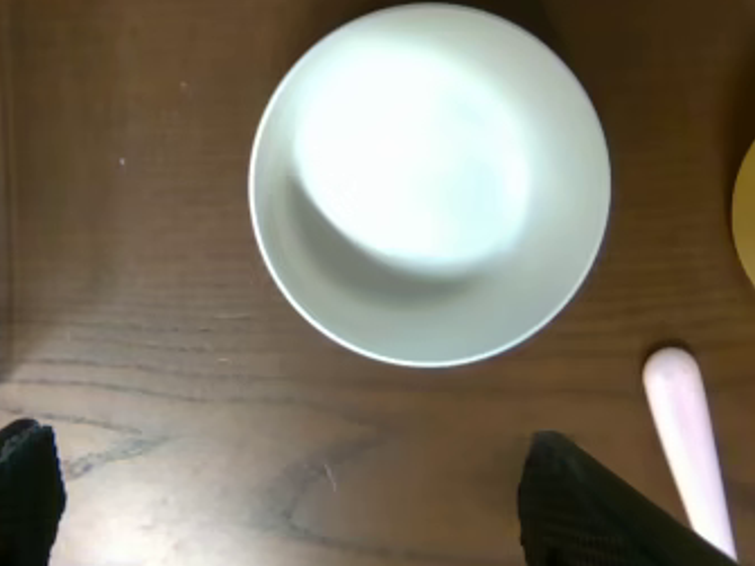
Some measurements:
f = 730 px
fingers to the white plastic utensil at (670,375) how far
I need it in millimeters. A rough figure will do. Measured at the fingertips, my distance to the white plastic utensil at (670,375) is 244mm.
